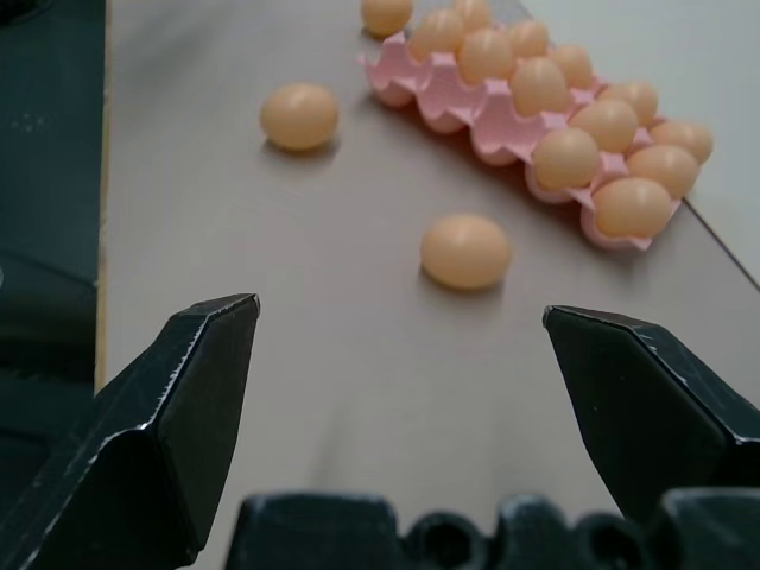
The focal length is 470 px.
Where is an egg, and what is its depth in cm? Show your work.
Pixel: (299, 113)
Endpoints: (260, 116), (337, 116)
Size in the image = 337 - 260 = 77 px
Actual size ≈ 4.6 cm
Distance = focal length · actual size / size in the image = 470 · 4.6 / 77 = 28.1 cm
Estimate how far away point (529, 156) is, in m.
0.28
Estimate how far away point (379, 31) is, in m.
0.38
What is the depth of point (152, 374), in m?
0.06
